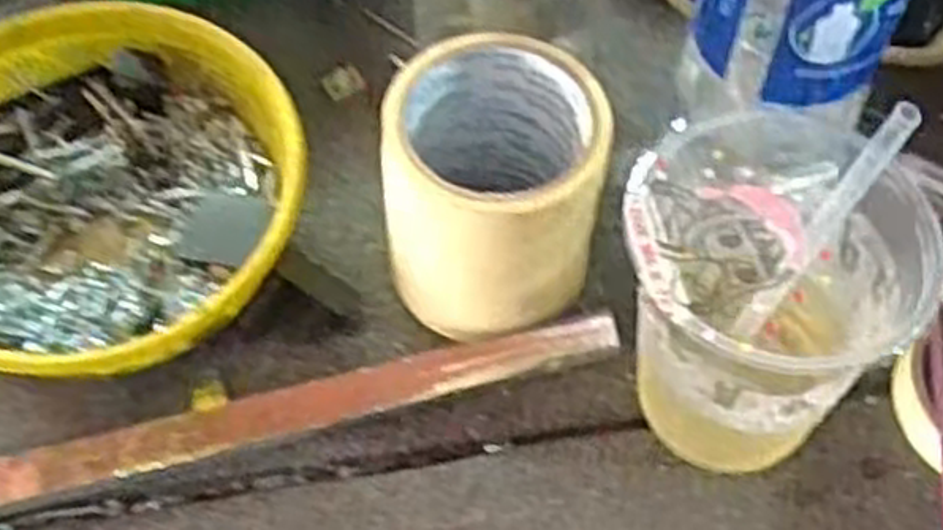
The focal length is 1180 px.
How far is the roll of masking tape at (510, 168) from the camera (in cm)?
52.4
